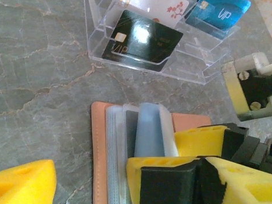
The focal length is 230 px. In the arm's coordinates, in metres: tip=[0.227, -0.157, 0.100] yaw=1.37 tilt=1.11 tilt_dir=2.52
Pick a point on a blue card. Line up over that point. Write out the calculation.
Blue card: pixel (220, 8)
Spot straight below the gripper: (45, 187)
Offset right in the image ≈ 0.158 m
Offset up in the image ≈ 0.206 m
Image right, in the arm's axes = (cos(yaw), sin(yaw)) = (cos(1.37), sin(1.37)) = (0.199, 0.980)
Image up, in the arm's axes = (-sin(yaw), cos(yaw)) = (-0.980, 0.199)
Move = offset right × image right + offset up × image up = 0.158 × (0.199, 0.980) + 0.206 × (-0.980, 0.199) = (-0.170, 0.196) m
Goal = tip + move = (0.227, -0.157) + (-0.170, 0.196) = (0.057, 0.039) m
Length of the move = √((-0.170)² + 0.196²) = 0.259 m
Lined up already (within 0.02 m)? 0.259 ≥ 0.02, so no
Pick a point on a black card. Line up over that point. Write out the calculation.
Black card: pixel (144, 41)
Spot straight below the gripper: (45, 187)
Offset right in the image ≈ 0.071 m
Offset up in the image ≈ 0.142 m
Image right, in the arm's axes = (cos(yaw), sin(yaw)) = (cos(1.37), sin(1.37)) = (0.199, 0.980)
Image up, in the arm's axes = (-sin(yaw), cos(yaw)) = (-0.980, 0.199)
Move = offset right × image right + offset up × image up = 0.071 × (0.199, 0.980) + 0.142 × (-0.980, 0.199) = (-0.125, 0.098) m
Goal = tip + move = (0.227, -0.157) + (-0.125, 0.098) = (0.102, -0.059) m
Length of the move = √((-0.125)² + 0.098²) = 0.159 m
Lined up already (within 0.02 m)? 0.159 ≥ 0.02, so no
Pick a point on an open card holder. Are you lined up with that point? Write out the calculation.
Open card holder: pixel (99, 137)
Spot straight below the gripper: (45, 187)
Offset right in the image ≈ 0.040 m
Offset up in the image ≈ 0.042 m
Image right, in the arm's axes = (cos(yaw), sin(yaw)) = (cos(1.37), sin(1.37)) = (0.199, 0.980)
Image up, in the arm's axes = (-sin(yaw), cos(yaw)) = (-0.980, 0.199)
Move = offset right × image right + offset up × image up = 0.040 × (0.199, 0.980) + 0.042 × (-0.980, 0.199) = (-0.033, 0.048) m
Goal = tip + move = (0.227, -0.157) + (-0.033, 0.048) = (0.194, -0.109) m
Length of the move = √((-0.033)² + 0.048²) = 0.058 m
Lined up (within 0.02 m)? 0.058 ≥ 0.02, so no
